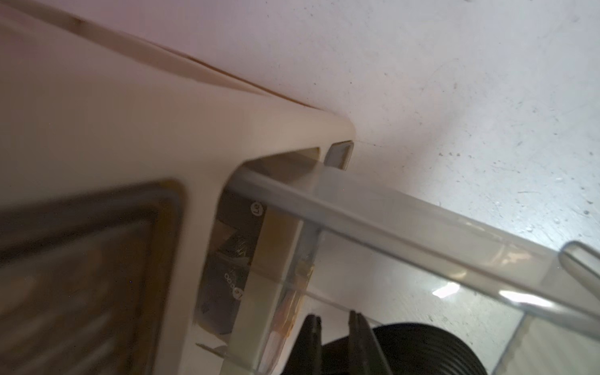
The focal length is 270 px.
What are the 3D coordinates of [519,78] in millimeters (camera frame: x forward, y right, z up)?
(154, 141, 65)

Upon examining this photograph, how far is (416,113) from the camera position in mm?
181

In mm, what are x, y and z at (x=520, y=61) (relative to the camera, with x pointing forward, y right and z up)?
(153, 140, 75)

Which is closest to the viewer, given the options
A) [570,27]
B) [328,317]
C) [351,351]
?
[351,351]

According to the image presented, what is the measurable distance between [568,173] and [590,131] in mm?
27

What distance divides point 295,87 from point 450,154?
0.124 m

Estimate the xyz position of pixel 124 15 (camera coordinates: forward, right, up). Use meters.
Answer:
(0.254, -0.153, 0.143)

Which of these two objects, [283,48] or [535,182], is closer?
[535,182]

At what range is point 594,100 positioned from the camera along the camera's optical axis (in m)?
0.142

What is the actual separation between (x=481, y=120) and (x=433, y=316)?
0.467 ft

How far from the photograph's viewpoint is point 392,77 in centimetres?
18.2

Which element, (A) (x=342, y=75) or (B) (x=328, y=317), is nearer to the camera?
(A) (x=342, y=75)

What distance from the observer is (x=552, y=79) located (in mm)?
148

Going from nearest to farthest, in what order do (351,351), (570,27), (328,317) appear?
(351,351)
(570,27)
(328,317)

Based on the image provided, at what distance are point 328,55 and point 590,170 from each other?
188 millimetres

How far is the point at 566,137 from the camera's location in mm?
150

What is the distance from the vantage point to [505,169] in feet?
0.544

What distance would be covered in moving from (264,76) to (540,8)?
0.622 ft

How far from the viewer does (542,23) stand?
14.5cm

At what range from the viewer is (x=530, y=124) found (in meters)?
0.156

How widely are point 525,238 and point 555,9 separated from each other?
13.7 cm

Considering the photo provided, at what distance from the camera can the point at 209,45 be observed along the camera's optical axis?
0.755ft

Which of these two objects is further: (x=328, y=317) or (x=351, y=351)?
(x=328, y=317)
